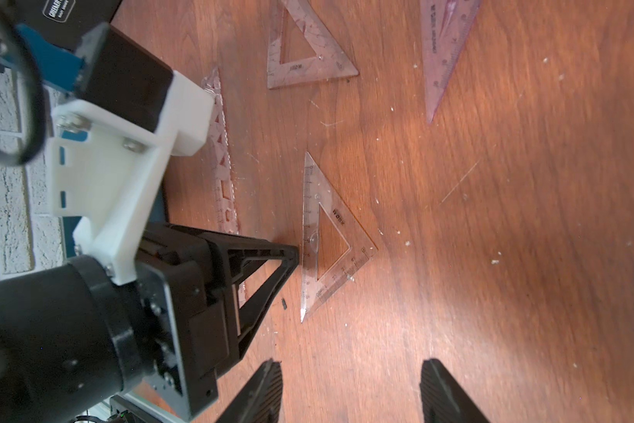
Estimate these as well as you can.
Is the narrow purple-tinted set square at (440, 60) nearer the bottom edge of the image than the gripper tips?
No.

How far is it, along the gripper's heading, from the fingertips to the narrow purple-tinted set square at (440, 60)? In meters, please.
Estimated 0.091 m.

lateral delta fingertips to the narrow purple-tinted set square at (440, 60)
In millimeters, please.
Just about 42 mm to the right.

